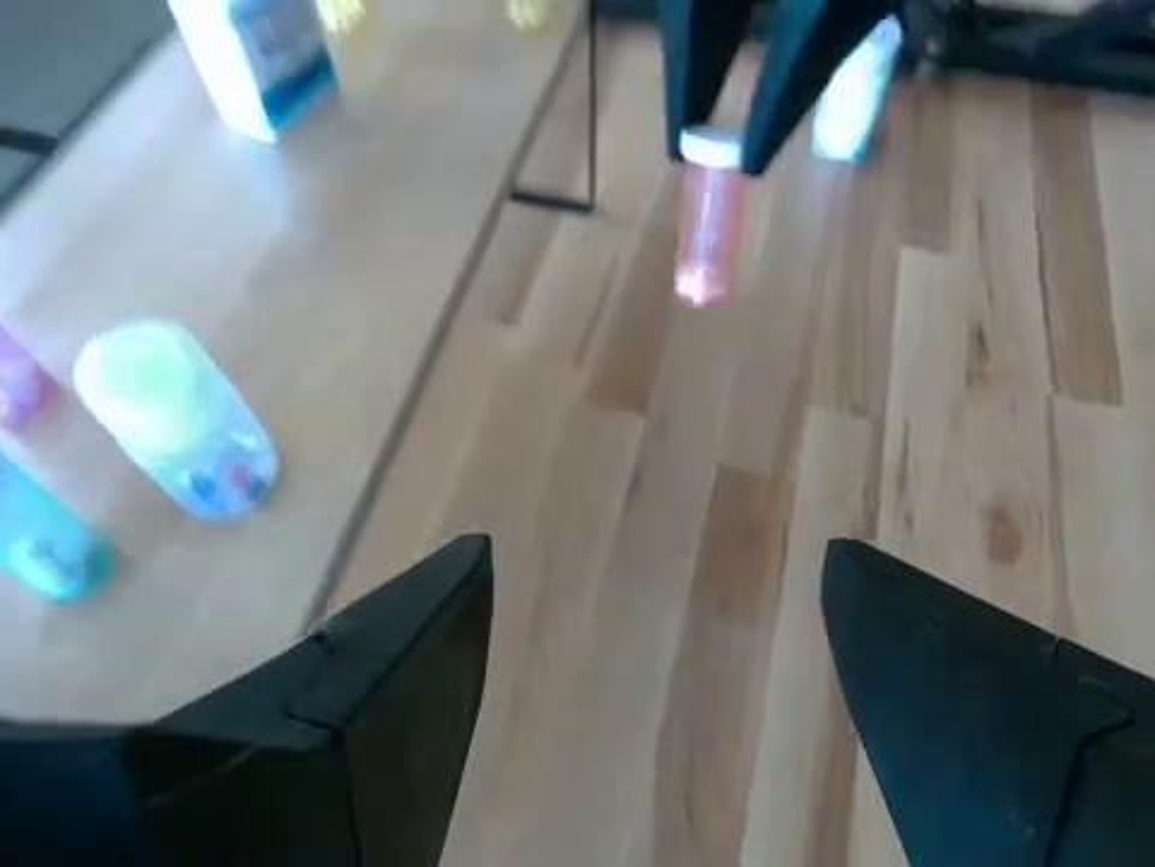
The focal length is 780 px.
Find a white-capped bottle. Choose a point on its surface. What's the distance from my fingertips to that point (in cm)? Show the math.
Where the fingertips would meet: at (674, 577), depth ≈ 11.0 cm
White-capped bottle: at (155, 388), depth ≈ 20.2 cm
Ahead = object depth - fingertip depth = 20.2 - 11.0 = 9.2 cm
Right of the fingertips ≈ -12.7 cm
Down from the fingertips ≈ -3.3 cm
Total distance = √(ahead² + right² + down²) = √(9.2² + (-12.7)² + (-3.3)²) = 16.0 cm
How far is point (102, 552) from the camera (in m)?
0.24
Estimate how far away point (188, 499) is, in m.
0.23
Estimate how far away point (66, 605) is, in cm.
23.3
